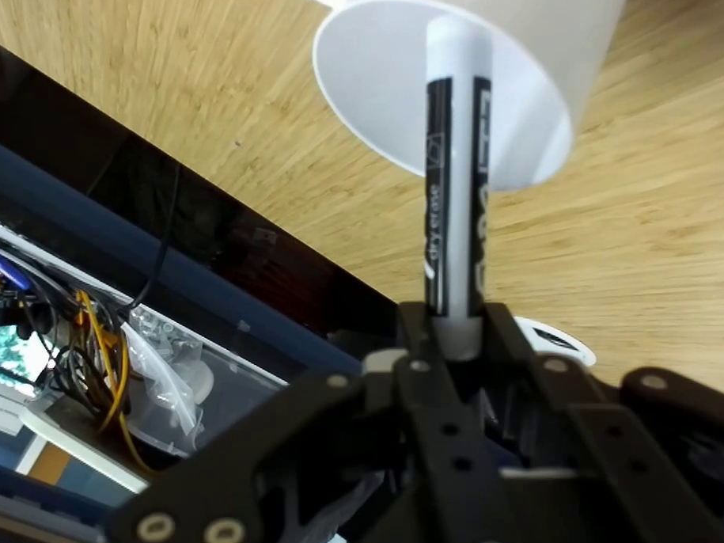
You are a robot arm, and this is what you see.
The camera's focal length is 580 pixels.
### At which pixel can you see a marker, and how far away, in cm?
(458,191), 15 centimeters

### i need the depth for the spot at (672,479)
Roughly 9 centimeters from the viewpoint.

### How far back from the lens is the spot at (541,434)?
Depth: 12 centimeters.

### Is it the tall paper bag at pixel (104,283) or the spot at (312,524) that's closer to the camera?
I don't see a tall paper bag.

